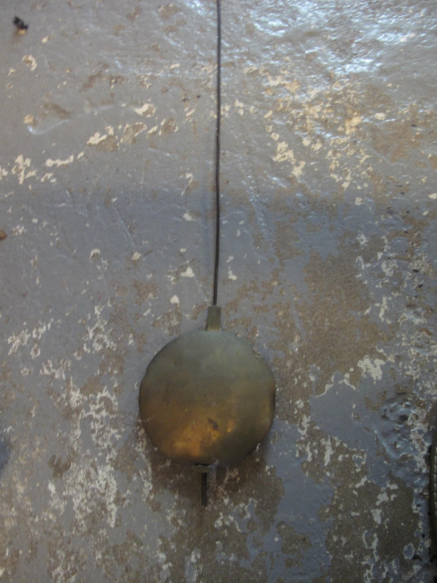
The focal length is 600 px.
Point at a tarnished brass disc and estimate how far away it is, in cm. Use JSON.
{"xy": [207, 399], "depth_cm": 41.5}
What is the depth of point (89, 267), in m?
0.50
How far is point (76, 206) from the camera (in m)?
0.52
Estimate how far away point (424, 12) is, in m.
0.53
